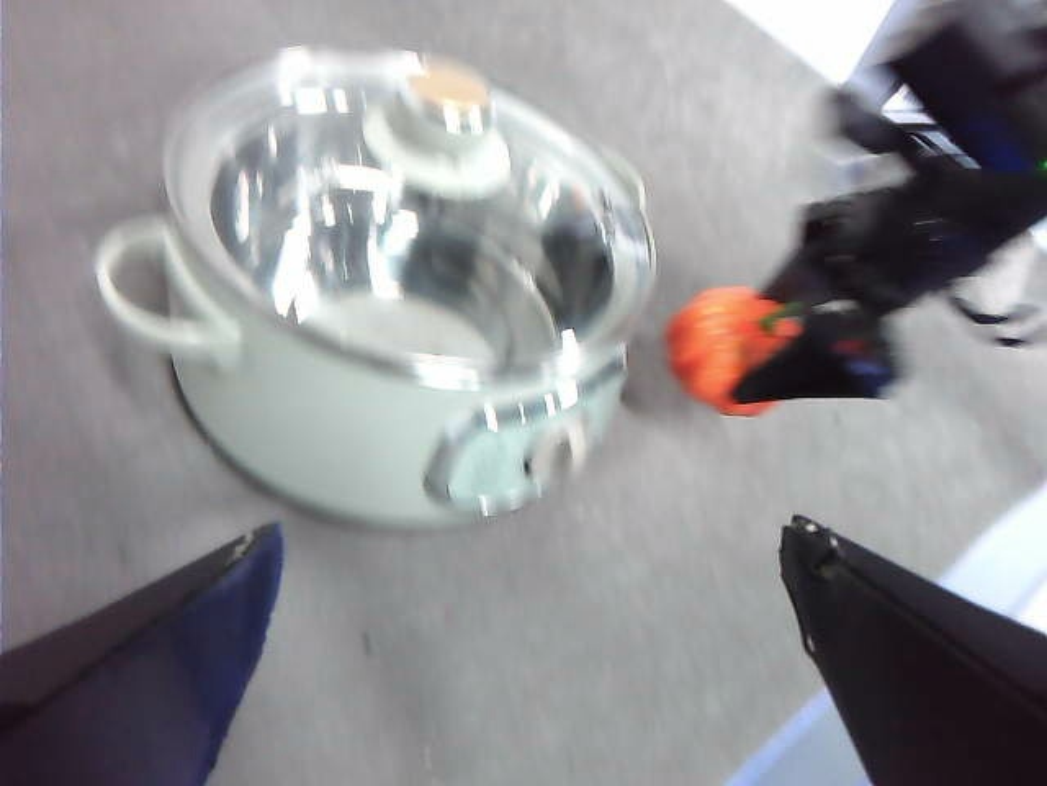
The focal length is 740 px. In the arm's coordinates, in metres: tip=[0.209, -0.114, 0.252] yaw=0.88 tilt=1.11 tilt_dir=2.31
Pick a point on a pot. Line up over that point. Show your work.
Pot: pixel (385, 313)
Spot straight below the gripper: below the picture
Gap right in the picture ≈ -0.041 m
Gap up in the picture ≈ 0.310 m
Picture right, in the arm's axes = (cos(yaw), sin(yaw)) = (cos(0.88), sin(0.88)) = (0.637, 0.771)
Picture up, in the arm's axes = (-sin(yaw), cos(yaw)) = (-0.771, 0.637)
Move = gap right * picture right + gap up * picture up = -0.041 * (0.637, 0.771) + 0.310 * (-0.771, 0.637) = (-0.265, 0.166) m
Target = tip + move = (0.209, -0.114) + (-0.265, 0.166) = (-0.056, 0.052) m
Length of the move = sqrt((-0.265)^2 + 0.166^2) = 0.313 m
Lined up to begin with (within 0.02 m)? 0.313 >= 0.02, so no
